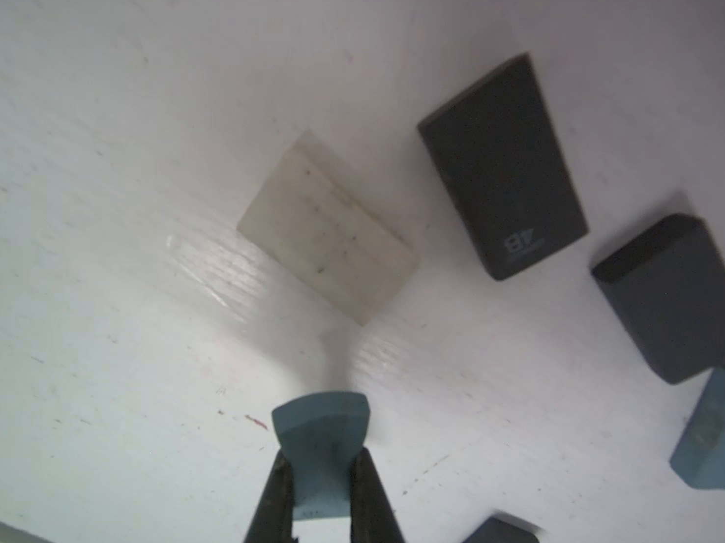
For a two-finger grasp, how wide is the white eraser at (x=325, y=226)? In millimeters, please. roughly 30 mm
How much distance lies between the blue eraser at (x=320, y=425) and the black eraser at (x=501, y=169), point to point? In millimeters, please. roughly 74 mm
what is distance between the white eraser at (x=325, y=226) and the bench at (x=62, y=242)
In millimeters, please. roughly 78 mm
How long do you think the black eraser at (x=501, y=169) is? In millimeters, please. roughly 44 mm
